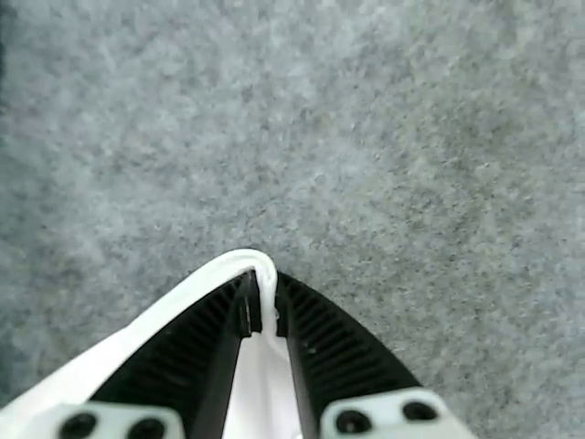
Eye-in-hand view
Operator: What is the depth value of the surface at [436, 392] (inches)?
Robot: 5.6 inches
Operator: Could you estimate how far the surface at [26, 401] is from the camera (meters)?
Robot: 0.121 meters
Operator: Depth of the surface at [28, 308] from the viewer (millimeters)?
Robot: 116 millimeters
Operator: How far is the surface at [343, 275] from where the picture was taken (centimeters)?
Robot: 12.5 centimeters
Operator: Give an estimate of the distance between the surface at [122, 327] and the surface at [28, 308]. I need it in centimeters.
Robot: 2.5 centimeters
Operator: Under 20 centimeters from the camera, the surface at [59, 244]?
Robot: Yes
